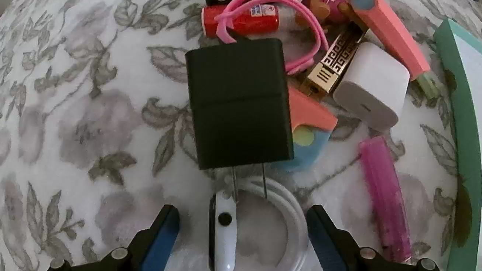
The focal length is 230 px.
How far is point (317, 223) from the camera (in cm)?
10.0
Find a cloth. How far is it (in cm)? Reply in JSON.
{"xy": [70, 141], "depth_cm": 13.4}
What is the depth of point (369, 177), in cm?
11.9
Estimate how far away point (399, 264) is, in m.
0.063
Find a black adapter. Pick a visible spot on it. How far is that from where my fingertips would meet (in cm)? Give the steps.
Where the fingertips would meet: pixel (240, 209), depth ≈ 13.1 cm
Black adapter: pixel (238, 95), depth ≈ 8.6 cm
Forward = object depth - fingertip depth = 8.6 - 13.1 = -4.5 cm
Right of the fingertips ≈ -0.1 cm
Down from the fingertips ≈ -5.6 cm
Distance = √(forward² + right² + down²) = √((-4.5)² + (-0.1)² + (-5.6)²) = 7.2 cm
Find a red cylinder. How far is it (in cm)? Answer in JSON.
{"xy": [261, 18], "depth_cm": 13.6}
